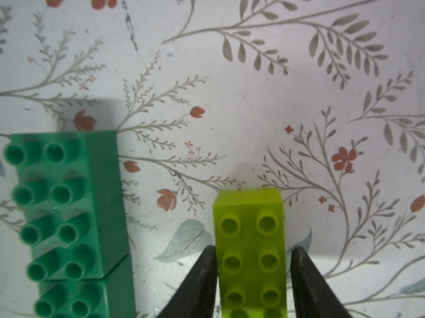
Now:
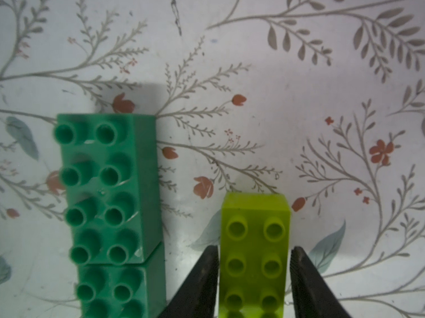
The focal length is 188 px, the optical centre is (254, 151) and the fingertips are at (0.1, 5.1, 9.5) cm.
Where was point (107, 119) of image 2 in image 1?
[57, 138]
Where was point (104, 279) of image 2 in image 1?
[65, 294]
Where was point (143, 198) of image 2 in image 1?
[100, 213]
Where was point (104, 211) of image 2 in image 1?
[58, 229]
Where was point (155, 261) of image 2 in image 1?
[119, 274]
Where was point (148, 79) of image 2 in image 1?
[107, 95]
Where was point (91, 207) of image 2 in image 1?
[47, 224]
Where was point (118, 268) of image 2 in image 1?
[77, 283]
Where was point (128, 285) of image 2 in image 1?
[85, 301]
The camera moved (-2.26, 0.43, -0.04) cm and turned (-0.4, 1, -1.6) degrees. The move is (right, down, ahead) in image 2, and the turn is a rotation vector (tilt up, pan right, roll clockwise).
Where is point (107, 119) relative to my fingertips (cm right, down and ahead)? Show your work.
Same point in image 1: (57, 138)
Lens distortion: small
Corrected for the turn = (57, 138) rotated by (0.4, -1, 1.6) degrees = (50, 131)
Shift in x = 50 - 107 = -57 px
Pixels from centre = 50 - 254 = -204 px
Depth = (focal length · move right - pixels from centre · move ahead) / shift = (188 · (-2.26) - (-204) · (-0.04)) / (-57) = (-424.88 - 8.16) / (-57) = -433.04 / (-57) = 7.6 cm
Right of the camera = (x - centre x) · depth / focal length = (107 - 254) · 7.6 / 188 = -5.9 cm
Down from the camera = (y - centre y) · depth / focal length = (119 - 151) · 7.6 / 188 = -1.3 cm
From the fingertips = (right, down, depth) - fingertips = (-5.9, -1.3, 7.6) - (0.1, 5.1, 9.5) = (-6.0, -6.4, -1.9) cm
Between the fingers? no
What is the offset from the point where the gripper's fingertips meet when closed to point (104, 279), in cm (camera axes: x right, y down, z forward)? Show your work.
Same point in image 1: (65, 294)
Lens distortion: small
Corrected for the turn = (65, 294) rotated by (0.4, -1, 1.6) degrees = (55, 289)
Shift in x = 55 - 104 = -49 px
Pixels from centre = 55 - 254 = -199 px
Depth = (focal length · move right - pixels from centre · move ahead) / shift = (188 · (-2.26) - (-199) · (-0.04)) / (-49) = (-424.88 - 7.96) / (-49) = -432.84 / (-49) = 8.8 cm
Right of the camera ≈ -7.1 cm
Down from the camera ≈ 5.6 cm
From the fingertips = (right, down, depth) - fingertips = (-7.1, 5.6, 8.8) - (0.1, 5.1, 9.5) = (-7.2, 0.5, -0.7) cm
Between the fingers? no
